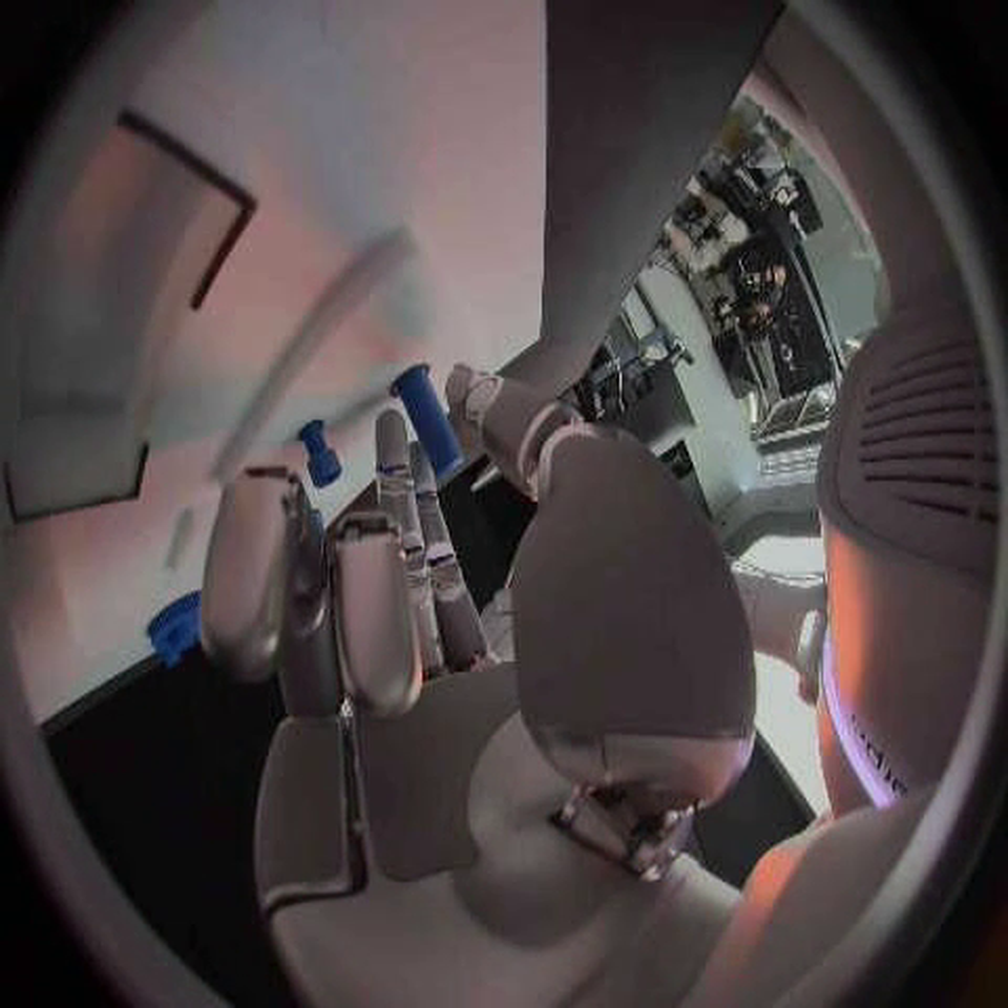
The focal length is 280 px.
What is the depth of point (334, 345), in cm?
8.3
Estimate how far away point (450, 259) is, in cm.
9.0
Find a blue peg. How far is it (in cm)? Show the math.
Position in the image: (429, 421)
Endpoints: (405, 370), (457, 466)
Size in pixels = sqrt((457 - 405)^2 + (466 - 370)^2) = 109 px
Real size ≈ 4.6 cm
Distance = focal length * real size / size in pixels = 280 * 4.6 / 109 = 11.8 cm
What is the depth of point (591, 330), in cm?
31.5
